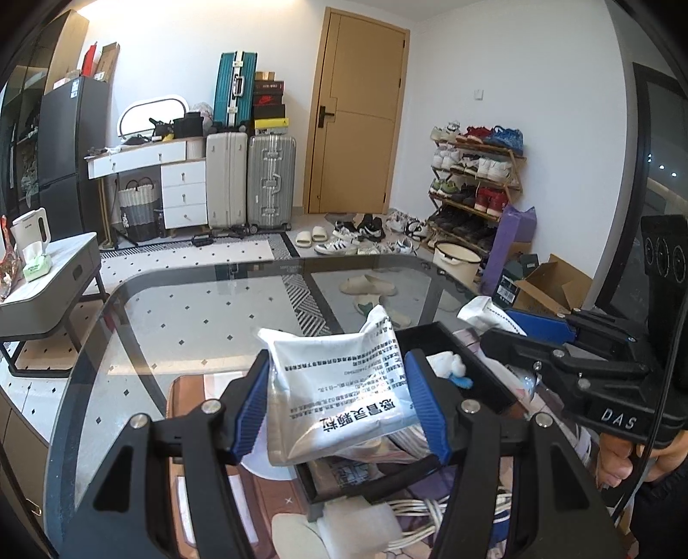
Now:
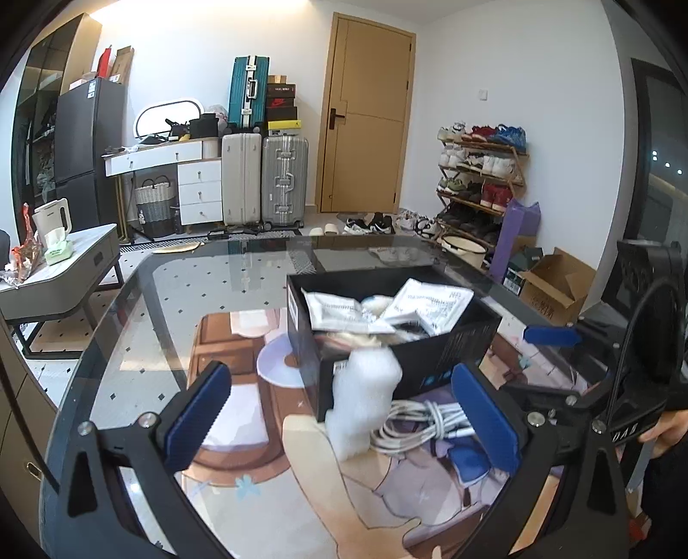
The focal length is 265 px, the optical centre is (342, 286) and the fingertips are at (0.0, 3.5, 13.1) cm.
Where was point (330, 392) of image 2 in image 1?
[320, 512]
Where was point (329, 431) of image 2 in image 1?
[321, 535]
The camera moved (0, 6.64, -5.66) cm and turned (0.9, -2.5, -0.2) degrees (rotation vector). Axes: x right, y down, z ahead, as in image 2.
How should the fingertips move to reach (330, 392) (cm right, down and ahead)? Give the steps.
In image 1: (320, 512)
Lens distortion: too large to triangulate
Depth by eye ≈ 17.2 cm
Right of the camera ≈ -0.8 cm
Down from the camera ≈ 7.4 cm
From the fingertips = (right, down, depth) - fingertips = (-0.8, 7.4, 17.2) - (0.0, 3.5, 13.1) = (-0.8, 3.9, 4.1) cm
Between the fingers? no
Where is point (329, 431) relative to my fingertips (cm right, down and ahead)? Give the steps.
In image 1: (321, 535)
Lens distortion: too large to triangulate
Depth by eye ≈ 17.5 cm
Right of the camera ≈ -0.9 cm
Down from the camera ≈ 10.8 cm
From the fingertips = (right, down, depth) - fingertips = (-0.9, 10.8, 17.5) - (0.0, 3.5, 13.1) = (-0.9, 7.3, 4.4) cm
Between the fingers? no
